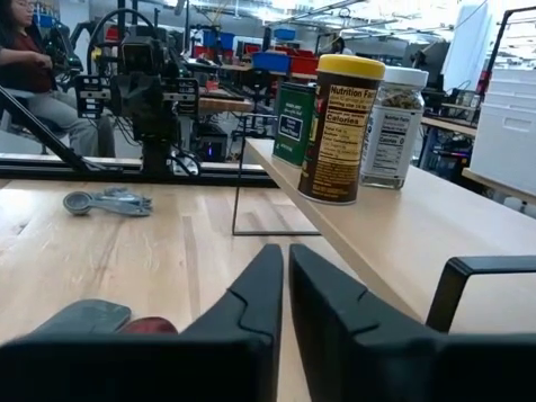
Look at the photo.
**Question:** Teleop check — nudging the hand 30 centimetres forward, would it still be short of the yellow-lidded jar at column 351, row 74?
**Answer:** nope

**Question:** need to line up on the yellow-lidded jar, how much each way
(in cm) A rough figure will do.
**Answer:** 6 centimetres to the right and 5 centimetres up should do it.

